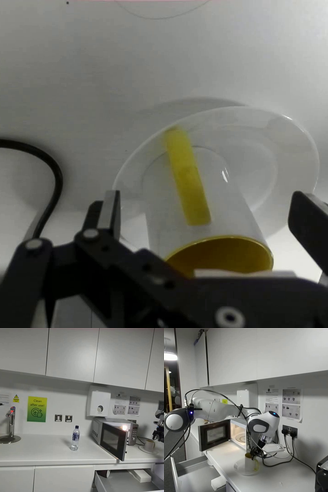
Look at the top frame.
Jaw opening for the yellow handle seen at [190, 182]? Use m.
about 0.016 metres
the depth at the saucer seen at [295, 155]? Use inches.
about 11.3 inches
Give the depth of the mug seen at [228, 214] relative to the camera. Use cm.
about 21.0 centimetres
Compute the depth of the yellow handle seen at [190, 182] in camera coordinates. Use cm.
about 19.5 centimetres
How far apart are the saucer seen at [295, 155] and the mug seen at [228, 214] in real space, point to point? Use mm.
about 115 millimetres
